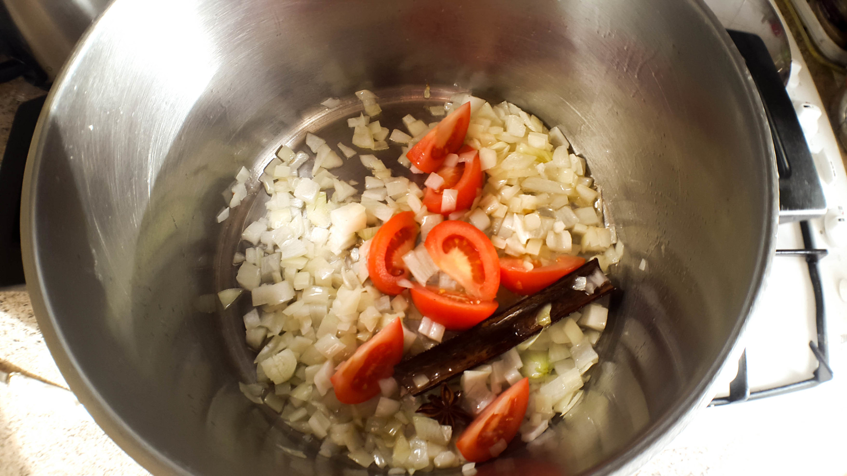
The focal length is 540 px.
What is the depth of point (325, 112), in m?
0.36
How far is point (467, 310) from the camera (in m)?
0.28
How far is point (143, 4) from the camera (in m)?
0.25
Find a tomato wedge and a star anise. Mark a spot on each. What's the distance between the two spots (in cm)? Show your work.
Tomato wedge: pixel (535, 274), depth ≈ 29.0 cm
Star anise: pixel (446, 407), depth ≈ 26.8 cm
Gap in the image plane ≈ 8.0 cm
Depth gap = 29.0 - 26.8 = 2.2 cm
Straight-line distance = √(gap in the image plane² + depth gap²) = √(8.0² + 2.2²) = 8.3 cm
